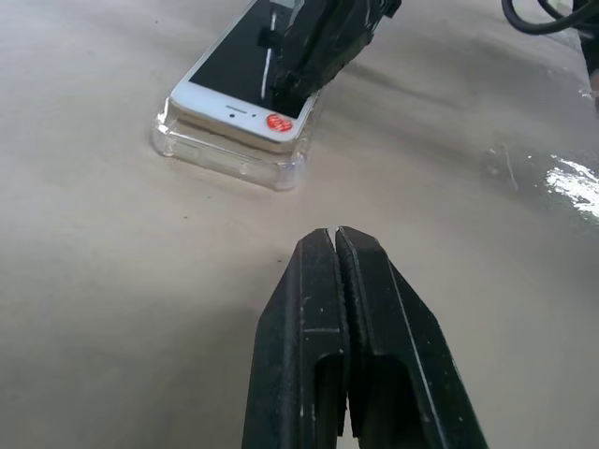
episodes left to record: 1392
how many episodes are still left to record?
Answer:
there are 1392 episodes left to record.
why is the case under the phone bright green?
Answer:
it's not green, it's clear
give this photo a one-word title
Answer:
gripper
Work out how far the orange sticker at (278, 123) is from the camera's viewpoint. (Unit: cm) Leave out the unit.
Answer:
14.7
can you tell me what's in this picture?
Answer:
a white phone with a dark screen and a clear case sit on a pale, shiny surface, with black gripper jaws up front and another dark tool reaching over the phone.
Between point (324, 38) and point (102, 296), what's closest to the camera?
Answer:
point (102, 296)
